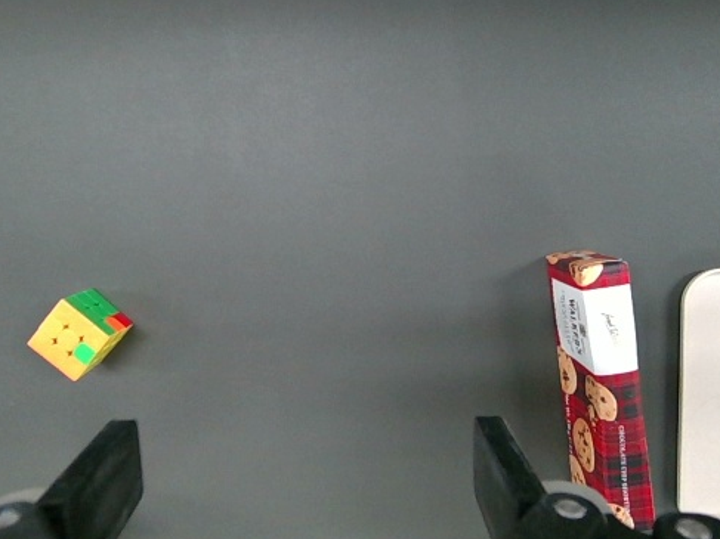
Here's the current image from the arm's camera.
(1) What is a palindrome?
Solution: A palindrome is a word or phrase that reads the same forwards and backwards.
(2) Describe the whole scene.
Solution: A plain grey surface is seen from above, with a colourful puzzle cube on the left and a red plaid cookie box on the right. Part of a pale, round-cornered object shows at the right edge. Two dark gripper jaws reach in from the bottom.
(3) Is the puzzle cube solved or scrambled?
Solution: Not fully solved
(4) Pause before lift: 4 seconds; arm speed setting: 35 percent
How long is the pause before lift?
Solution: 4 seconds
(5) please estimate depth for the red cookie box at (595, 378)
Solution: Approximately 47.3 cm.
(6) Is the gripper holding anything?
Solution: No, the gripper's jaws are apart with nothing held between them.
